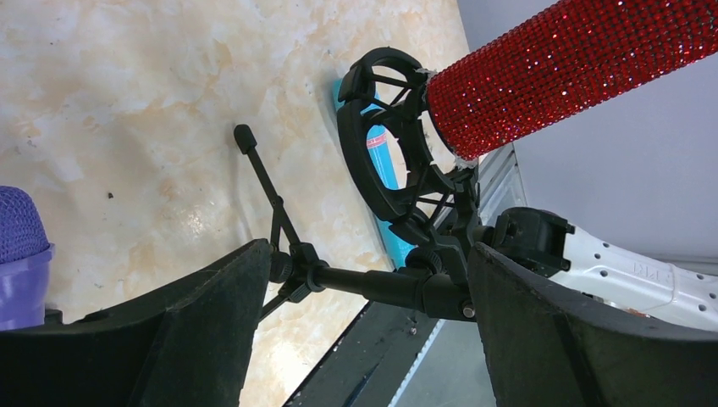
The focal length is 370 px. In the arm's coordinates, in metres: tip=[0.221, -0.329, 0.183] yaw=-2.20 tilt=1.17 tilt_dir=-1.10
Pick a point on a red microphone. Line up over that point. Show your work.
Red microphone: at (594, 47)
Where the gripper would land: (192, 244)
Offset right in the picture ≈ 0.018 m
Offset up in the picture ≈ 0.065 m
Picture right, in the arm's axes = (cos(yaw), sin(yaw)) = (cos(-2.20), sin(-2.20)) = (-0.589, -0.808)
Picture up, in the arm's axes = (-sin(yaw), cos(yaw)) = (0.808, -0.589)
Move = offset right * picture right + offset up * picture up = 0.018 * (-0.589, -0.808) + 0.065 * (0.808, -0.589) = (0.042, -0.053) m
New position = tip + move = (0.221, -0.329) + (0.042, -0.053) = (0.263, -0.382) m
Length of the move = sqrt(0.042^2 + (-0.053)^2) = 0.068 m
Lined up before the move (within 0.02 m)? 0.068 >= 0.02, so no
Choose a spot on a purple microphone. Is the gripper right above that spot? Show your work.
Purple microphone: at (25, 248)
Where the gripper would land: (192, 244)
Offset right in the picture ≈ -0.094 m
Offset up in the picture ≈ 0.000 m
Picture right, in the arm's axes = (cos(yaw), sin(yaw)) = (cos(-2.20), sin(-2.20)) = (-0.589, -0.808)
Picture up, in the arm's axes = (-sin(yaw), cos(yaw)) = (0.808, -0.589)
Move = offset right * picture right + offset up * picture up = -0.094 * (-0.589, -0.808) + 0.000 * (0.808, -0.589) = (0.055, 0.076) m
New position = tip + move = (0.221, -0.329) + (0.055, 0.076) = (0.276, -0.253) m
Length of the move = sqrt(0.055^2 + 0.076^2) = 0.094 m
Lined up (within 0.02 m)? 0.094 >= 0.02, so no
